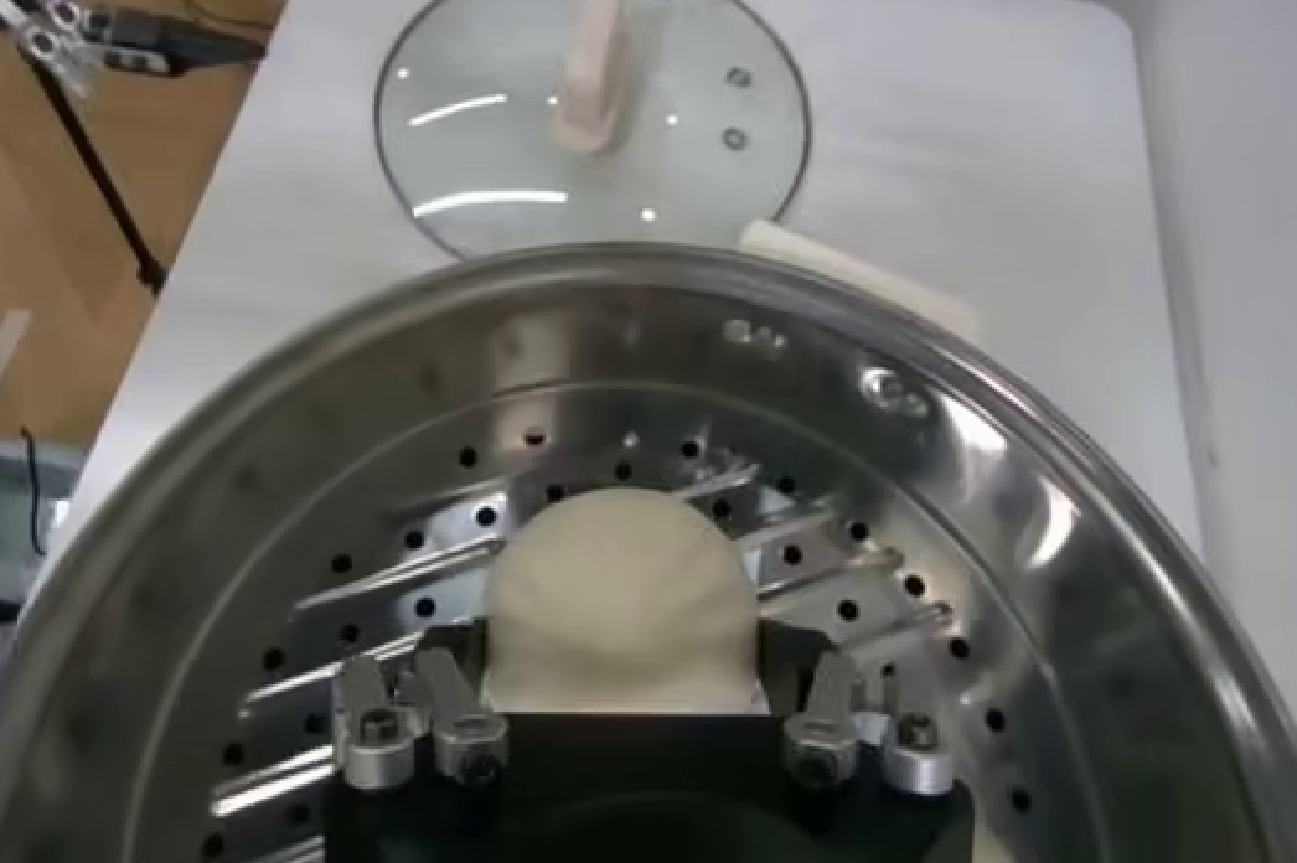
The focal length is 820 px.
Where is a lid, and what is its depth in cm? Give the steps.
Location: (680, 65)
Endpoints: (378, 121), (807, 121)
Span in pixels = 807 - 378 = 429 px
Actual span ≈ 27.3 cm
Distance from the camera = focal length * actual span / span in pixels = 820 * 27.3 / 429 = 52.2 cm
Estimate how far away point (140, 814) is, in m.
0.224
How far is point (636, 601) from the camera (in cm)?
22.6
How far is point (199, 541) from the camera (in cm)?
22.4
